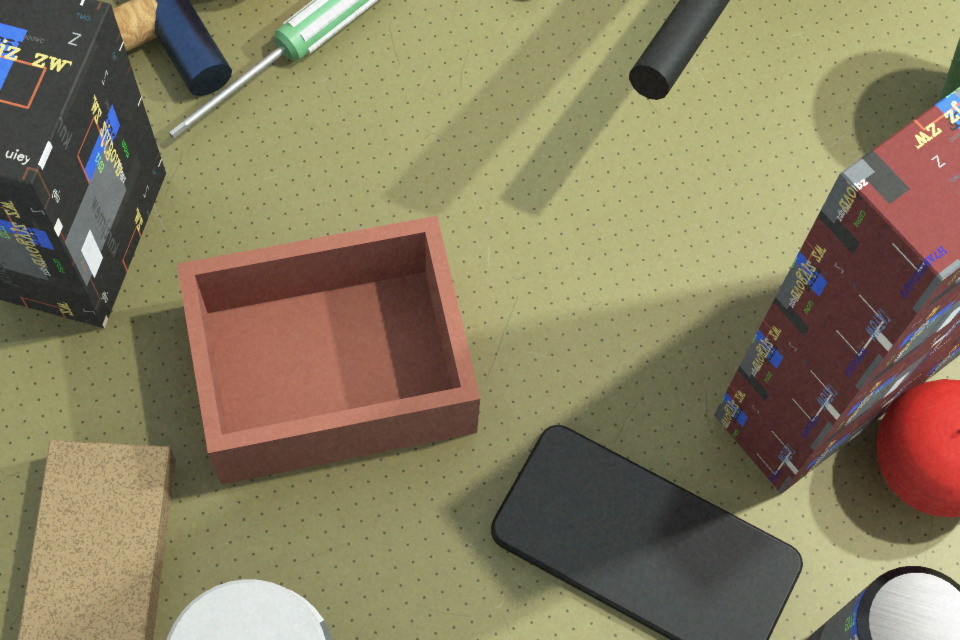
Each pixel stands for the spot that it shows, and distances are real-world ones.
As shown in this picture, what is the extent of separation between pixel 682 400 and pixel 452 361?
0.424 ft

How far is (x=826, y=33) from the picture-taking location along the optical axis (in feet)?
3.038

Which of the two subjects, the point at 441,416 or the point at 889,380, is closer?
the point at 889,380

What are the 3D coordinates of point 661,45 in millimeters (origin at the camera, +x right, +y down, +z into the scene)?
(90, -136, 776)

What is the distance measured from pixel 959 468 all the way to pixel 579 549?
0.625 ft

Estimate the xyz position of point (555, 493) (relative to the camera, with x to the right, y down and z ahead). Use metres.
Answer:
(0.039, 0.089, 0.805)

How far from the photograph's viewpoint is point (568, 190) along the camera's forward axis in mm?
881

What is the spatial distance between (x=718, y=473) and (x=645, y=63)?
0.216 meters

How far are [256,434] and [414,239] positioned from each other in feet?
0.435

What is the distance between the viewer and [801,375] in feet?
2.330

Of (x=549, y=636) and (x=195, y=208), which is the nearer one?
(x=549, y=636)

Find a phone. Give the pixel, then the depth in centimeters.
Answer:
[644, 543], 79.7 centimeters

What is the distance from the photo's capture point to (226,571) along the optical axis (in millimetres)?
793

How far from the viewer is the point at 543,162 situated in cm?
88.7

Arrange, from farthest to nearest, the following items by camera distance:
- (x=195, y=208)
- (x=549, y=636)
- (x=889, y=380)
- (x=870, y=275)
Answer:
(x=195, y=208) > (x=549, y=636) > (x=889, y=380) > (x=870, y=275)

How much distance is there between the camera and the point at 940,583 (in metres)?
0.665

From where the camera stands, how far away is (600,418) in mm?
830

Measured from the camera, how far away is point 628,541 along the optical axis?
79.7 cm
